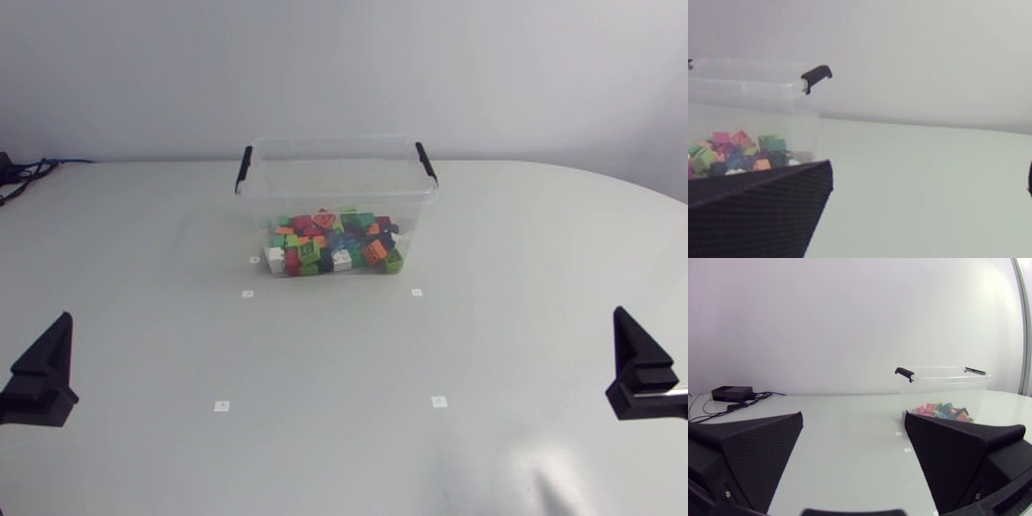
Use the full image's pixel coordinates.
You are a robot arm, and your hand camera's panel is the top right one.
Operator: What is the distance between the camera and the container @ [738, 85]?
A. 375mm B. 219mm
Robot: A
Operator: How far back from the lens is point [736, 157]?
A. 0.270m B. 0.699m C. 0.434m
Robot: C
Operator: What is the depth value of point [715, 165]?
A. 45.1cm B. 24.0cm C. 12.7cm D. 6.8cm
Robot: A
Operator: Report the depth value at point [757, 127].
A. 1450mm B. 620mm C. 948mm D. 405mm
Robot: D
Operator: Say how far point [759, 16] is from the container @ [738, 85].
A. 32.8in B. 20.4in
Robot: B
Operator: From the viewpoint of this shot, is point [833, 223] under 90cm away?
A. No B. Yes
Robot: B
